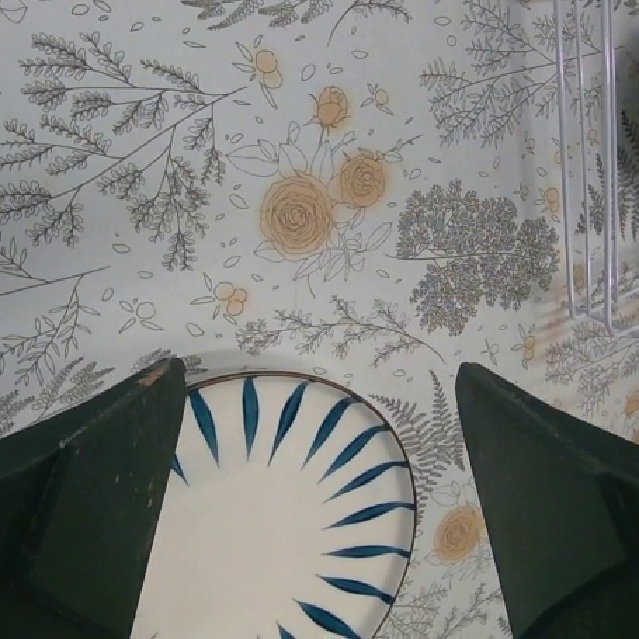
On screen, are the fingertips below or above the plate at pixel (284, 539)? Above
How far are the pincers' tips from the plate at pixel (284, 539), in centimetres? 18 cm
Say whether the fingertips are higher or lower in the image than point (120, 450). Higher
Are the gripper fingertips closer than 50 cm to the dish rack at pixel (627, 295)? Yes
